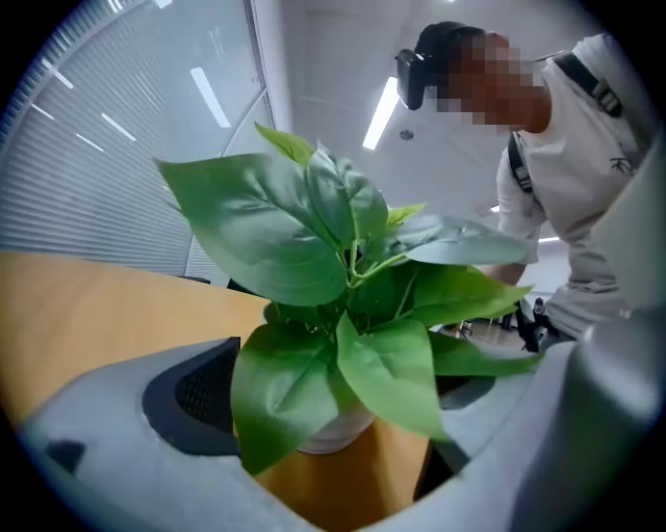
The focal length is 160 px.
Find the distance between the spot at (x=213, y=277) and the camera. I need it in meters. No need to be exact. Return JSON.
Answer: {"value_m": 1.20}
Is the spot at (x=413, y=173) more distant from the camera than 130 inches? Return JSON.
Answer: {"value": false}
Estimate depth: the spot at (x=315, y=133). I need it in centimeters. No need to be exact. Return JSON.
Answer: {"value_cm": 236}
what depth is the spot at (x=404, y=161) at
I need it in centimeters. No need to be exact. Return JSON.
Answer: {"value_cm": 217}
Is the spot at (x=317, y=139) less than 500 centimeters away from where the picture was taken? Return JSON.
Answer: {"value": true}
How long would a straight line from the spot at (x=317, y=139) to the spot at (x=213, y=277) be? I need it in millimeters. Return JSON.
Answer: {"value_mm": 2809}
